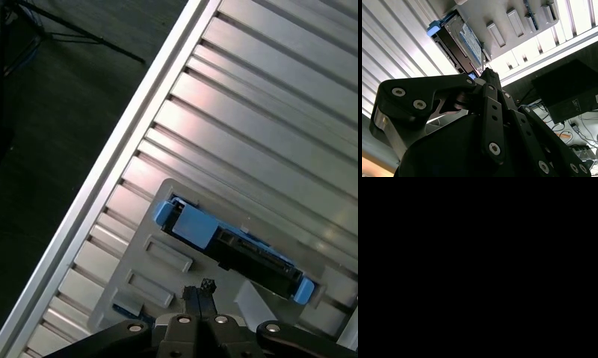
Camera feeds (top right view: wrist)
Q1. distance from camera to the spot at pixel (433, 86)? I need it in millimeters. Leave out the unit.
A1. 91

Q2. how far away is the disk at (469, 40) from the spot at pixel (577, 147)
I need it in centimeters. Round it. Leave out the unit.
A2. 205

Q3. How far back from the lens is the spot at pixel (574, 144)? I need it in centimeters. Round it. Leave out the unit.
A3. 169

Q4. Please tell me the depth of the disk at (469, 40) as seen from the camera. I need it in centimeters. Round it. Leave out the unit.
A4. 24

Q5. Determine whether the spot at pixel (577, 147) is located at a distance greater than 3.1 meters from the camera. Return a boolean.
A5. false

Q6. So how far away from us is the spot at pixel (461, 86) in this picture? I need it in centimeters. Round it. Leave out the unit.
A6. 10

